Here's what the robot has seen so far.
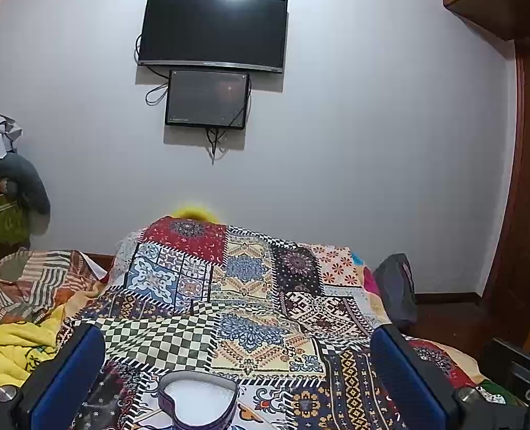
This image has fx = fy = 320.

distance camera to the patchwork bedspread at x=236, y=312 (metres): 0.58
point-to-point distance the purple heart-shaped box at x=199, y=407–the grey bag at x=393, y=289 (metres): 1.50
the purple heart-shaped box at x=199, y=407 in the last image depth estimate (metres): 0.32
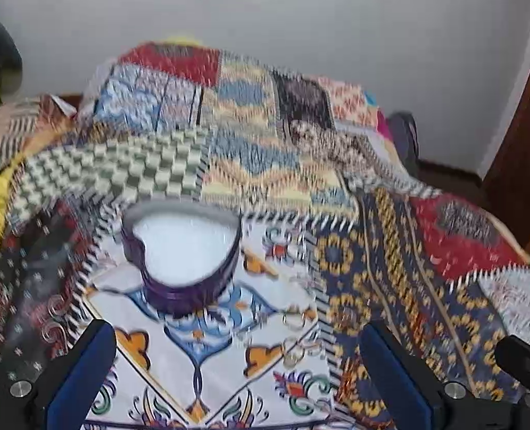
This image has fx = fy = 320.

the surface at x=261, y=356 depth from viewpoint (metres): 0.20
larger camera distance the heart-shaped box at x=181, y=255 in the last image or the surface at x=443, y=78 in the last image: surface at x=443, y=78 in the last image
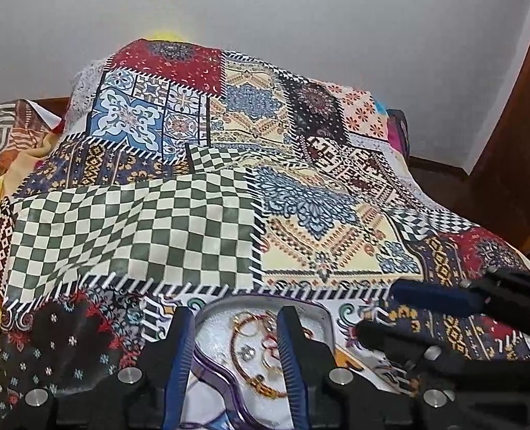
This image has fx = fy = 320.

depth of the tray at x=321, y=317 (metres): 0.21
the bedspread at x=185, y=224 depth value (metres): 0.25
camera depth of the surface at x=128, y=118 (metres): 0.45
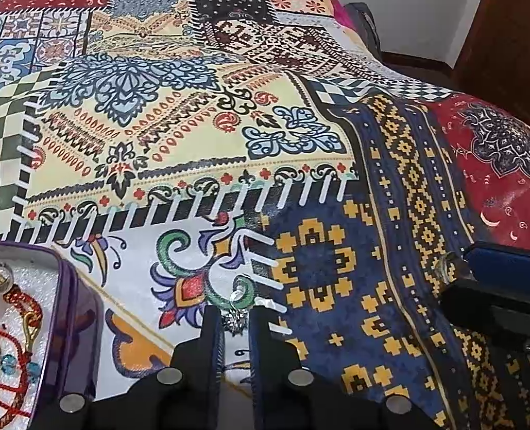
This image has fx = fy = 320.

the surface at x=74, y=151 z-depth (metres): 0.14
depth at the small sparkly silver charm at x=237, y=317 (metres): 0.12
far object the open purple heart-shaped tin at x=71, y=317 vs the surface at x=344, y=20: surface at x=344, y=20
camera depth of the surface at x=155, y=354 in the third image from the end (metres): 0.18
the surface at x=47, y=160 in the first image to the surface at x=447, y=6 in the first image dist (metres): 2.67
